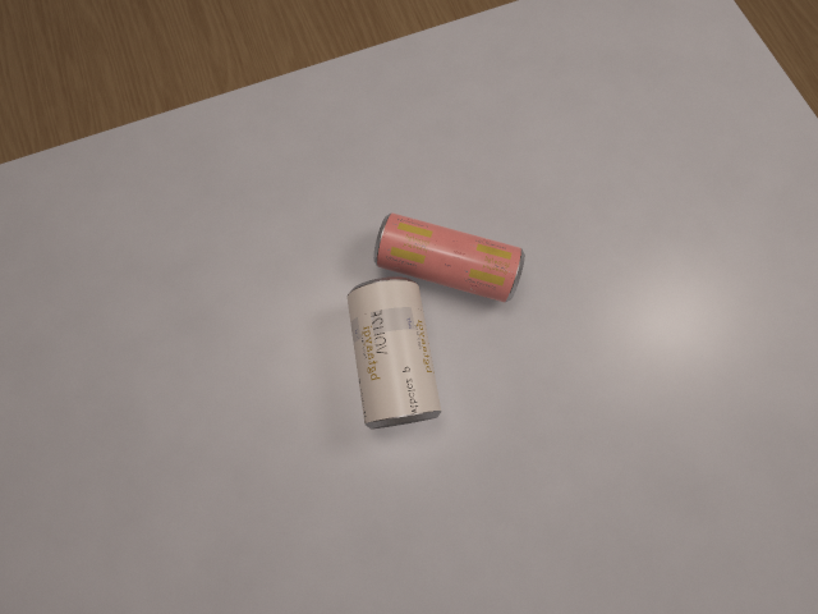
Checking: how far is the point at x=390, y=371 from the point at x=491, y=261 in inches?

About 5.3 inches.

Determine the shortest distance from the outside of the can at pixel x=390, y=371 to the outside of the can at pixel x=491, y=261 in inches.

About 0.4 inches.

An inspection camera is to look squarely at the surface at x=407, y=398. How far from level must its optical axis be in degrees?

About 80 degrees.

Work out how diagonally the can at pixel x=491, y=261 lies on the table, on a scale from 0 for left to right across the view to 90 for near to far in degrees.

About 16 degrees.

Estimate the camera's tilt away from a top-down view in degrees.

About 15 degrees.

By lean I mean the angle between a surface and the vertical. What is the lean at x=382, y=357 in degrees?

About 74 degrees.

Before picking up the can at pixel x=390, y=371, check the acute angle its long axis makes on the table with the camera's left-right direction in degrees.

About 80 degrees.

